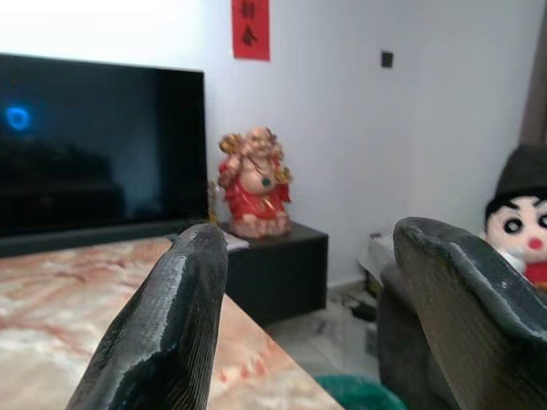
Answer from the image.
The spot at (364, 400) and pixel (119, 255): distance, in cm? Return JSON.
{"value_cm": 73.8}

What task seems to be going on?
No clear task is visible; your gripper is open and empty in a living room.

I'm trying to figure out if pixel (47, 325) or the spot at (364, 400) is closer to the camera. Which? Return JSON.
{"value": "pixel (47, 325)"}

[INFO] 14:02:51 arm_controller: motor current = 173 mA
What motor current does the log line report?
The log line reports a motor current of 173 mA.

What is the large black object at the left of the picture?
A flat-screen TV

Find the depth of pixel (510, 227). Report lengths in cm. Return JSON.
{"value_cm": 108.9}

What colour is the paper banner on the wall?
Red, with dark writing

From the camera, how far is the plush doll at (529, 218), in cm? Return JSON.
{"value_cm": 106.9}

